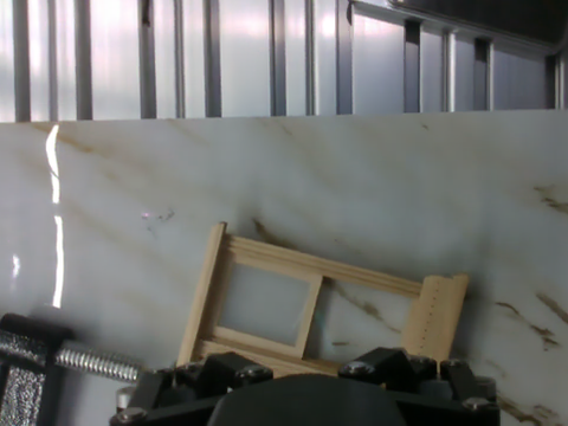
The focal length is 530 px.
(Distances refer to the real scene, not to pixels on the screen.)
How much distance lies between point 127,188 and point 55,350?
103 mm

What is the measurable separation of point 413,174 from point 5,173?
25.1cm

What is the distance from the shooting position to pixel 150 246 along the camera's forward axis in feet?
1.09

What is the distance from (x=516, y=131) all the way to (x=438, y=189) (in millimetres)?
55

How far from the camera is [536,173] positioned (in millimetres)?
303

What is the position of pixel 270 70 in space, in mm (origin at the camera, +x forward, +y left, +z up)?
(322, 8, 86)

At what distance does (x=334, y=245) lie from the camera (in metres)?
0.32

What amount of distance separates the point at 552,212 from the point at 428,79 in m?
0.10

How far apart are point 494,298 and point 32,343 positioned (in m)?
0.27

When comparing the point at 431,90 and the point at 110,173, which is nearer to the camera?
the point at 431,90

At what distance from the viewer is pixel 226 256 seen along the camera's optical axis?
0.31 m

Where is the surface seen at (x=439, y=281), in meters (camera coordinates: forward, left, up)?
(0.294, -0.087, -0.038)

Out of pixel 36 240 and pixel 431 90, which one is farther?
pixel 36 240

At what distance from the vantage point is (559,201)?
30.2cm

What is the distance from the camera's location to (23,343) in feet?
1.05

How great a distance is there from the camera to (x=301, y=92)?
0.32 m

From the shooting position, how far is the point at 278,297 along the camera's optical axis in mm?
320

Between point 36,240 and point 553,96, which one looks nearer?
point 553,96

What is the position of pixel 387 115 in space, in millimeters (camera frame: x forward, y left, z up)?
(312, -61, 58)

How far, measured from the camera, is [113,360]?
1.051 ft

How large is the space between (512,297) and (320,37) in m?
0.19
